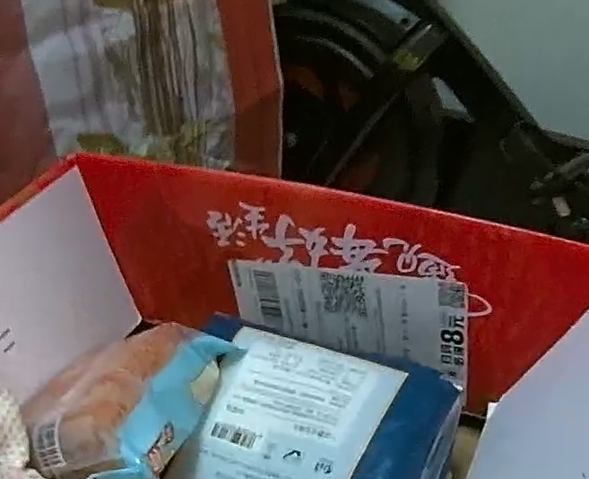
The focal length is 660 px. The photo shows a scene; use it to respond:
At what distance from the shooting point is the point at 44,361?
1.138ft

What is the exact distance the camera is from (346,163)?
112.5 cm

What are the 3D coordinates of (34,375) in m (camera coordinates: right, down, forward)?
(-0.141, 0.071, 0.340)

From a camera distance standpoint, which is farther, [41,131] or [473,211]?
[473,211]

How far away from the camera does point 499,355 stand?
1.028ft

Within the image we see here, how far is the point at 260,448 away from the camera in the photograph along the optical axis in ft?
0.909

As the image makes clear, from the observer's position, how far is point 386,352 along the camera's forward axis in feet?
1.123

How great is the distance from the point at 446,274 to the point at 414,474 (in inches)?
3.72

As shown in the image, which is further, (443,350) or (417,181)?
(417,181)

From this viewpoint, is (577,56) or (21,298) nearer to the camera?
(21,298)

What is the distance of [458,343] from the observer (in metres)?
0.321

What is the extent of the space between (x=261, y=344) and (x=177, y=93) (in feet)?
2.049

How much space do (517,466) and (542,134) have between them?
606 millimetres

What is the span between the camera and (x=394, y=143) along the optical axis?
1064mm

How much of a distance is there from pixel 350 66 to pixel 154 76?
0.332 metres

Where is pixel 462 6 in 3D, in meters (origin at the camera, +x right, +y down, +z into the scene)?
(0.308, -0.439, 1.169)

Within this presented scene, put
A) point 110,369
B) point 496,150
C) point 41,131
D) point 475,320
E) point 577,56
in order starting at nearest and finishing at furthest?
point 110,369 → point 475,320 → point 41,131 → point 496,150 → point 577,56

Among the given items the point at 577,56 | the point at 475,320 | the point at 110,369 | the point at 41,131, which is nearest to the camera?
the point at 110,369

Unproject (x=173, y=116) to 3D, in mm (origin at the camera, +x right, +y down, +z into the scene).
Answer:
(-161, -169, 886)

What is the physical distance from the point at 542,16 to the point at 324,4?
1.288ft

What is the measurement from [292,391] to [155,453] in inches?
2.76

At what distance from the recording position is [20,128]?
0.709 metres

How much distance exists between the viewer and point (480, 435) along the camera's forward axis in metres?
0.338
